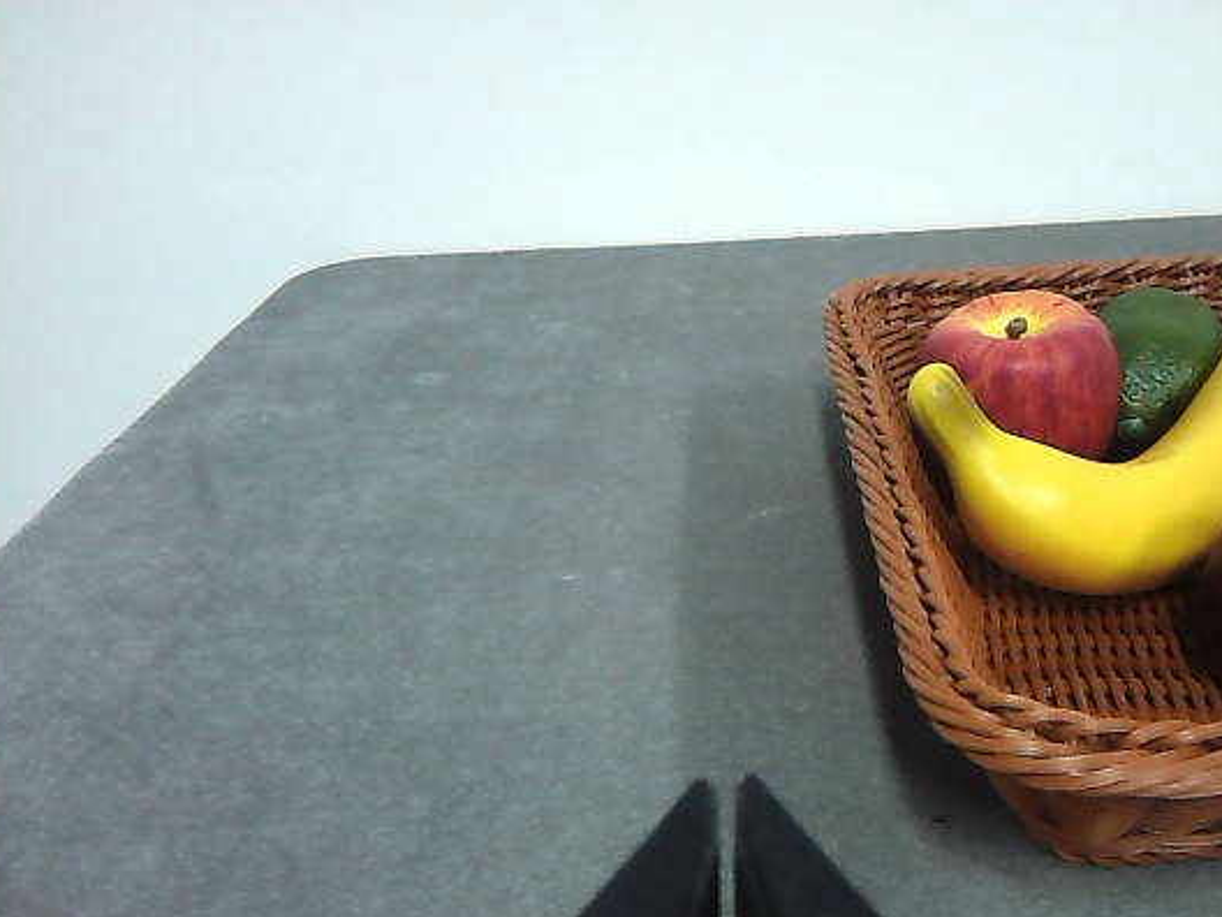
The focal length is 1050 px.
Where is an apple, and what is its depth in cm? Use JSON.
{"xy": [1031, 353], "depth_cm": 33.6}
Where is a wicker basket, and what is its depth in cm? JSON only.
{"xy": [1123, 758], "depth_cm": 20.4}
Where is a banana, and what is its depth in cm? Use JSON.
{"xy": [1084, 526], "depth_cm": 29.8}
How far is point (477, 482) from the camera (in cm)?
43.2
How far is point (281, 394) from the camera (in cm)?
51.8
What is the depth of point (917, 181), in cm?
68.9
